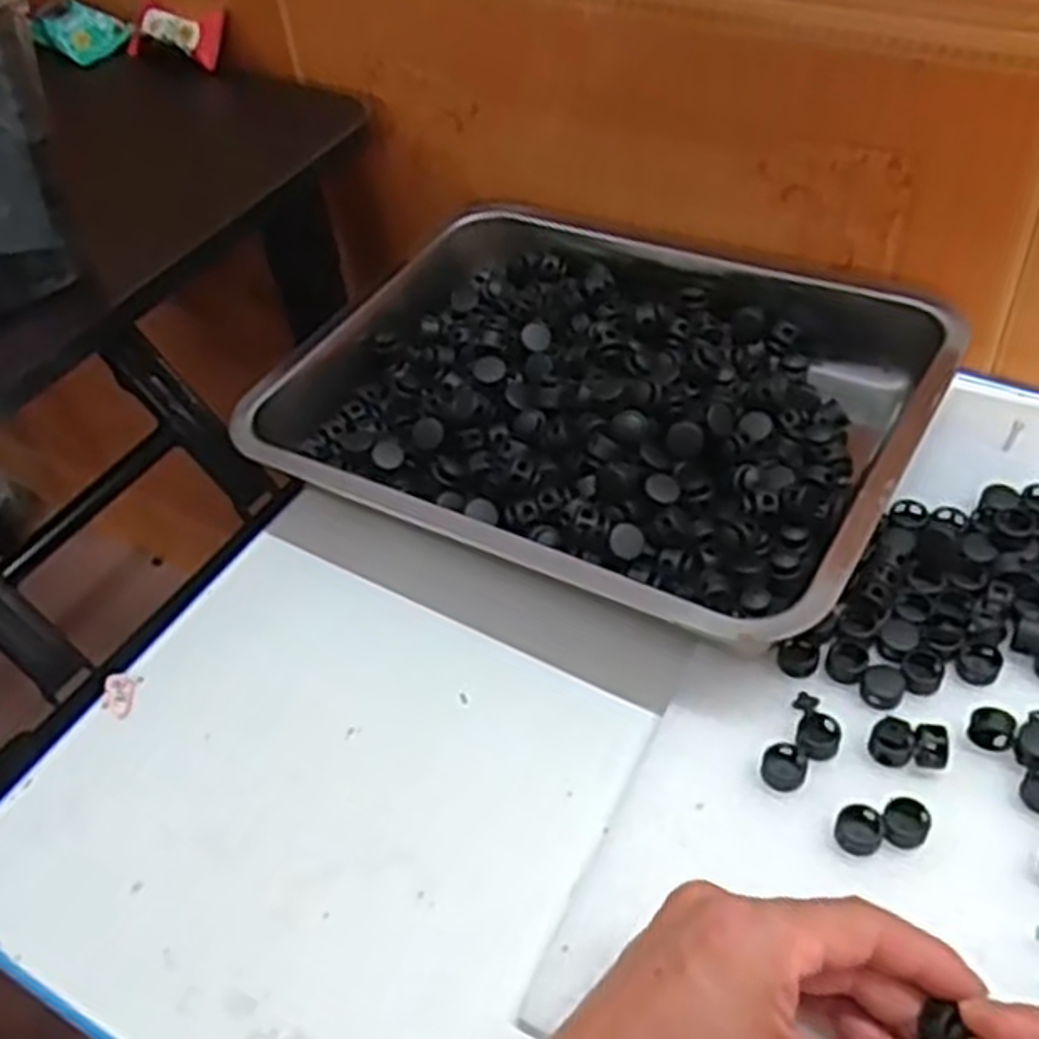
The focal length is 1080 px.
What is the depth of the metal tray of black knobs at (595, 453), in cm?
54.8
